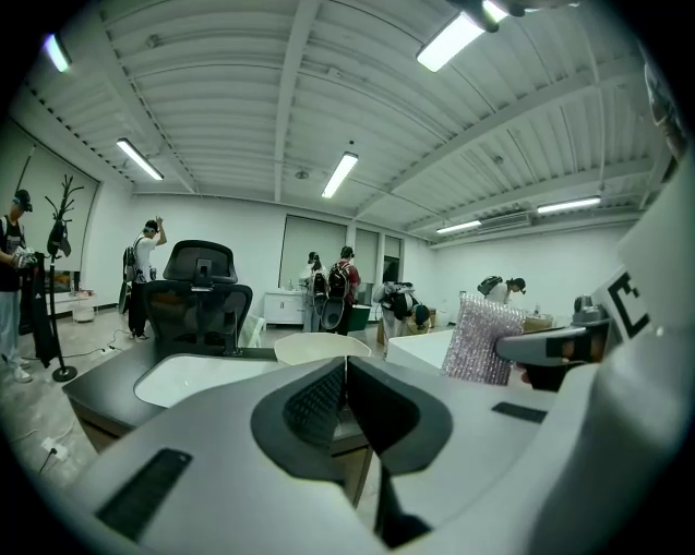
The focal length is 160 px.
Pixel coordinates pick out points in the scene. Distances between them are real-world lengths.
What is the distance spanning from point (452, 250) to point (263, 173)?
531.2 centimetres

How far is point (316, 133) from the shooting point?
1.68 m

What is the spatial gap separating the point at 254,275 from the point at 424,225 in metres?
4.31

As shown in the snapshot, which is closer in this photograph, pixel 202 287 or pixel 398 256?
pixel 202 287

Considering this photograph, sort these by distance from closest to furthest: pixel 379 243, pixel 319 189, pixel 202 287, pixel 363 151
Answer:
pixel 202 287
pixel 363 151
pixel 319 189
pixel 379 243

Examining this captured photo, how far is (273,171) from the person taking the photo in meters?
2.48

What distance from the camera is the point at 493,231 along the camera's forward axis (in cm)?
326.0

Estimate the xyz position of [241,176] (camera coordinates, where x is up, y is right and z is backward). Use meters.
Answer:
(1.943, -2.016, -2.510)

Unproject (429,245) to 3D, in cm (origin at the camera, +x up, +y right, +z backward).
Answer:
(104.7, 271.3, -508.3)

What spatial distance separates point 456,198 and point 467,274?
2316mm

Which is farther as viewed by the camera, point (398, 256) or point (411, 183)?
point (398, 256)

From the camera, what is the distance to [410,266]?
479.2cm

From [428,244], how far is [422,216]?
1.55 metres

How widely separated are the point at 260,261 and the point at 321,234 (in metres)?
1.59

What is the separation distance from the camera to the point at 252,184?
2.84 m

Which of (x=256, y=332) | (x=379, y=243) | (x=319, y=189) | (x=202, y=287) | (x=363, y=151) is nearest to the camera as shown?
(x=202, y=287)

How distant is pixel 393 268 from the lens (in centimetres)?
479.2

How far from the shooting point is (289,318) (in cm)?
313.3

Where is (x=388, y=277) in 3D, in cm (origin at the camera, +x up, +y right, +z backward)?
(0.0, 121.1, -472.2)

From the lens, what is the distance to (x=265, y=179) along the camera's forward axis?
2.69 metres

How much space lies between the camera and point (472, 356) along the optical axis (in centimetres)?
15.7

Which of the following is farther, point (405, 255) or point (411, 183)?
point (405, 255)

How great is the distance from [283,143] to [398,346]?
2.62m
